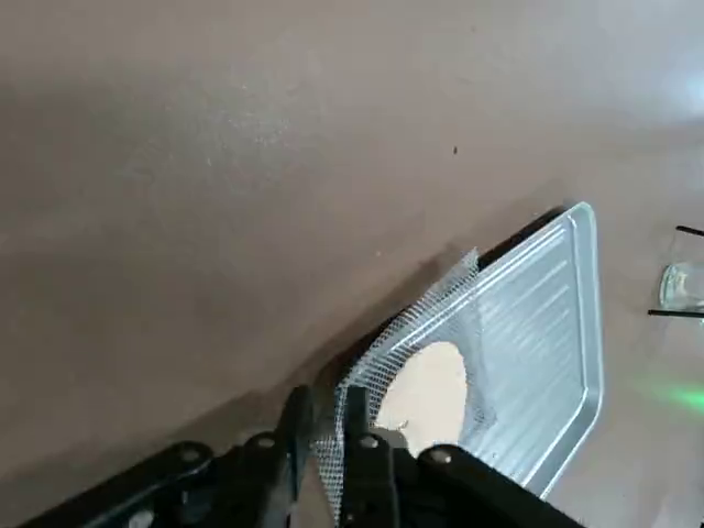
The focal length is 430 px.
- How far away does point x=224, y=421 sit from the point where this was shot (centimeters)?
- That's 15.8 cm.
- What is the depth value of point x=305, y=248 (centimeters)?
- The camera is 17.1 cm from point x=305, y=248.
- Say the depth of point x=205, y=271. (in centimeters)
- 14.6 cm or so.
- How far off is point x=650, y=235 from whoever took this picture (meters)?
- Its depth is about 0.443 m.
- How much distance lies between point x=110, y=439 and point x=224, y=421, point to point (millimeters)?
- My estimate is 38 mm.
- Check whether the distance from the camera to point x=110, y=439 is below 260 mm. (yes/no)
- Yes.
